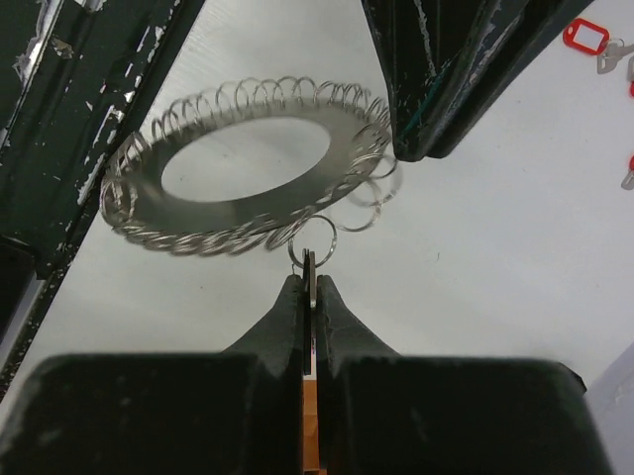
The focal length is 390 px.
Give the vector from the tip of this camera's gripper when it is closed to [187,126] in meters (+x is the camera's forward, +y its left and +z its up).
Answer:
(0.150, 0.098, 0.104)

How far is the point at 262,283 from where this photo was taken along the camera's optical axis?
1.227 ft

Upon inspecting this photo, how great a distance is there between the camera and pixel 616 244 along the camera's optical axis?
0.468m

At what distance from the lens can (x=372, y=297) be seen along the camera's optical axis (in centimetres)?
41.3

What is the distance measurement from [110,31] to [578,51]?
0.390m

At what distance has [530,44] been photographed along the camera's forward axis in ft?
0.375

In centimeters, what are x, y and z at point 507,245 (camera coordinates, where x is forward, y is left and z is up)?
(42.7, -21.2, -0.8)

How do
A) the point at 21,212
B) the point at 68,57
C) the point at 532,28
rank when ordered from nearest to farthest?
the point at 532,28 → the point at 68,57 → the point at 21,212

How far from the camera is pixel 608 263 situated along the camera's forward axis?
0.479 meters

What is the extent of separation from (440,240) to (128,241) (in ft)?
0.976

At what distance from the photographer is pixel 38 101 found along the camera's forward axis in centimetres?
26.7

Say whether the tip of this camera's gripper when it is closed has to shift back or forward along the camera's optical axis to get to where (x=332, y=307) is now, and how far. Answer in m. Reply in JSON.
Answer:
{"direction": "back", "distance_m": 0.042}

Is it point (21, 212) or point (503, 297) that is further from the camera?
point (503, 297)

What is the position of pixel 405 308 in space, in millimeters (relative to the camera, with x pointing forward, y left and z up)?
(430, -99, -77)

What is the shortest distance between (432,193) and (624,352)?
1.477 ft

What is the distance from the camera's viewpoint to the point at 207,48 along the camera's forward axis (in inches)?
11.03

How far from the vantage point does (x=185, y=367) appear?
0.034 m

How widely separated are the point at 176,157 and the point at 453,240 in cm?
28.1

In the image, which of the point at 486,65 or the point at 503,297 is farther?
the point at 503,297

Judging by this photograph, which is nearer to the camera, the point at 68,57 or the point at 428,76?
the point at 428,76

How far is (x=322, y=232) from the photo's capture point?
1.200ft

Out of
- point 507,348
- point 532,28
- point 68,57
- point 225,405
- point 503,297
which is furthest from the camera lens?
point 507,348

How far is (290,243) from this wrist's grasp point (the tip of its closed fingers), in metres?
0.215

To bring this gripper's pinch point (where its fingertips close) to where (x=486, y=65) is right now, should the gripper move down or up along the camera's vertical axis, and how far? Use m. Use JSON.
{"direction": "up", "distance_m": 0.071}

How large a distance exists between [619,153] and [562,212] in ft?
0.270

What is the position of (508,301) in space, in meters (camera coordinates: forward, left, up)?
(0.464, -0.232, -0.076)

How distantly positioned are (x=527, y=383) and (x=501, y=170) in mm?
397
